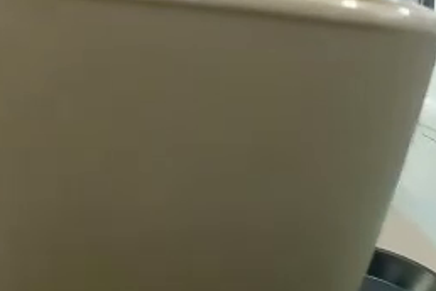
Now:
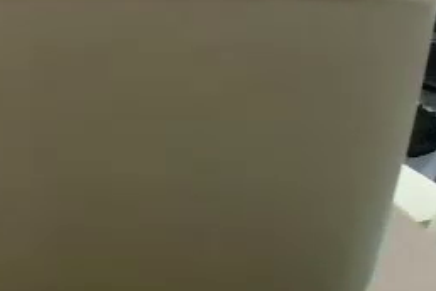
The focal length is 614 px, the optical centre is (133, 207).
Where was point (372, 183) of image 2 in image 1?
on the gripper
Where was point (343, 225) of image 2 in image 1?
on the gripper
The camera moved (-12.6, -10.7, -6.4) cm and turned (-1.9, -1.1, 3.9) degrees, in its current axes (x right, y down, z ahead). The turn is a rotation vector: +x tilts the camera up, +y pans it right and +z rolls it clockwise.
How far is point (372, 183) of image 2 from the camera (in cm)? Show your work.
Match in image 1: it moves with the camera, so can't triangulate
Depth by eye ≈ 6.5 cm
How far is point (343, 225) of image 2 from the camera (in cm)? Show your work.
Match in image 1: it moves with the camera, so can't triangulate
Depth by eye ≈ 6.5 cm
